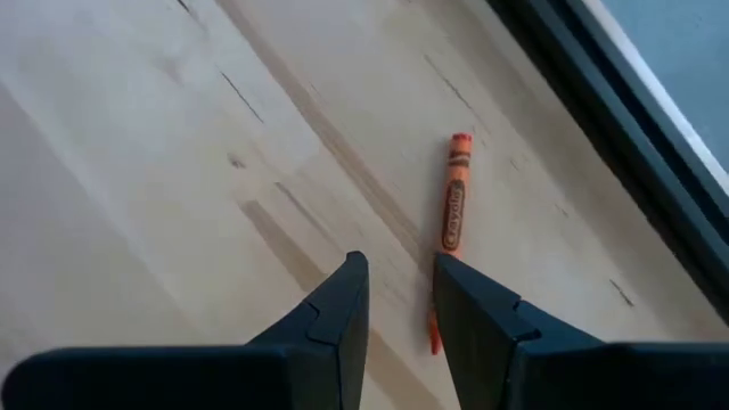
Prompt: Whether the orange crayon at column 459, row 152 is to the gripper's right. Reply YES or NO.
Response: YES.

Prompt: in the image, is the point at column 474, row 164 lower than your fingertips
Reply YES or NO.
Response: NO.

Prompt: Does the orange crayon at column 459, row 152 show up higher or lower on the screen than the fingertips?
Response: Higher.

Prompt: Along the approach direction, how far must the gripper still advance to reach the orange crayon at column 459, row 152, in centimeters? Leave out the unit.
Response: 5.6

